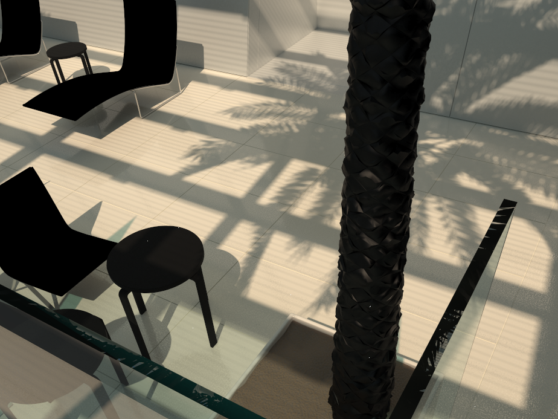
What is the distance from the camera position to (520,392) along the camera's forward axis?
11.4 ft

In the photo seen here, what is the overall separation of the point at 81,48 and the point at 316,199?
450cm

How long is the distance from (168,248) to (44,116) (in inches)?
182

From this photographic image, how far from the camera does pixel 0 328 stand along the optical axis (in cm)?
79

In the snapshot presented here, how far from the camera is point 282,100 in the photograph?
7.35 meters

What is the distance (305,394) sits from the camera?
9.39ft

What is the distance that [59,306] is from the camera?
442cm

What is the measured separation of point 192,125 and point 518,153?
152 inches

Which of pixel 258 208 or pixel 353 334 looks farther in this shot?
pixel 258 208

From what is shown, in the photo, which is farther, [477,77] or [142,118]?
[142,118]

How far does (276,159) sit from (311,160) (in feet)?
1.33

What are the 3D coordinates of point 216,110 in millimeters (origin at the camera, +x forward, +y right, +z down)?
(7244, -823, -1278)

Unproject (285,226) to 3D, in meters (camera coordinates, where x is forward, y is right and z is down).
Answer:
(5.14, 0.07, 0.17)

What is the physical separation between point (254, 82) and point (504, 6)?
131 inches

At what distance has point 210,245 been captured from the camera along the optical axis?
4970 mm

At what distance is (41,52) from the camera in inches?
370

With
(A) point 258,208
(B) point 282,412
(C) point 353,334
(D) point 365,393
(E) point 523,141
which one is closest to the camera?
(C) point 353,334

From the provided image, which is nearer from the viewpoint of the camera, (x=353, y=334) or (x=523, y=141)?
(x=353, y=334)

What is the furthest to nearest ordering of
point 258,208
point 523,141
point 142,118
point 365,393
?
point 142,118, point 523,141, point 258,208, point 365,393

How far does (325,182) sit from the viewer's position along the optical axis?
5718 millimetres

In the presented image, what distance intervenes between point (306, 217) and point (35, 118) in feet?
14.2

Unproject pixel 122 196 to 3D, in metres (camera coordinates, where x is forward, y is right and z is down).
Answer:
(5.73, -1.67, -0.13)

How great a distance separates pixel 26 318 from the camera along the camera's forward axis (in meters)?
0.69
